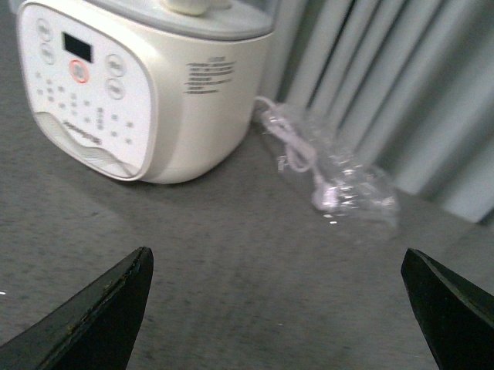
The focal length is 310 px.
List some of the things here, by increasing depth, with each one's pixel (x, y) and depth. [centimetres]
white rice cooker: [154, 91]; 23.2 cm
white curtain: [408, 85]; 40.3 cm
power cord in plastic bag: [310, 155]; 43.2 cm

